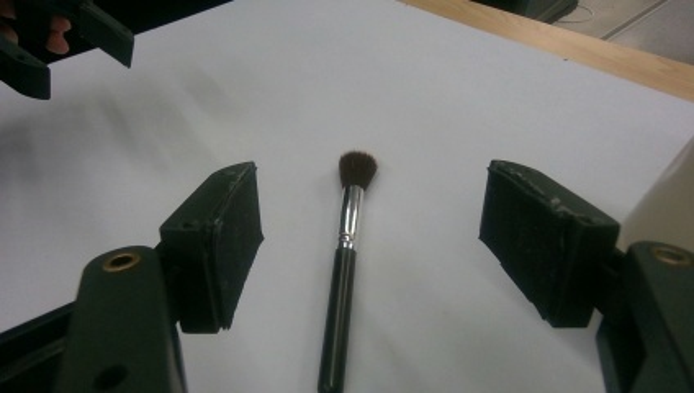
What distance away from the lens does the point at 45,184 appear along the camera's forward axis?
10.89 inches

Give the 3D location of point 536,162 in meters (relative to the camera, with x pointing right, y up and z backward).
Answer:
(0.128, 0.022, -0.239)

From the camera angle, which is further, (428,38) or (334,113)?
(428,38)

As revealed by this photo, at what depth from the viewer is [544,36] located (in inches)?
15.52

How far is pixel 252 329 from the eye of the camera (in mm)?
180

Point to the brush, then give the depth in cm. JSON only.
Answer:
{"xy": [344, 262], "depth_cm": 19.0}

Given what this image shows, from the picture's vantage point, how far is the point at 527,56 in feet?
1.085

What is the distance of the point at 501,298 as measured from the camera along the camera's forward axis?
0.178 metres

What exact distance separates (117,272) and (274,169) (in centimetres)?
19.8

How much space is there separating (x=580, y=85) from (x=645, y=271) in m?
0.289

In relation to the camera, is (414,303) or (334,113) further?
(334,113)

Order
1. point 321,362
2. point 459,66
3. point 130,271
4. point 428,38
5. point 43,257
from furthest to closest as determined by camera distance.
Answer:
1. point 428,38
2. point 459,66
3. point 43,257
4. point 321,362
5. point 130,271

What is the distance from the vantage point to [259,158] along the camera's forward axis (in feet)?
0.888

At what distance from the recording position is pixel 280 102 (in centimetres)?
32.0

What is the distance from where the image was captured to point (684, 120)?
0.254 m

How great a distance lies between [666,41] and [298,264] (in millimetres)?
2163

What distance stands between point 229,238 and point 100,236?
20.6 centimetres

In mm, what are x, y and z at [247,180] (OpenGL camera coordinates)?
(-26, 4, -95)
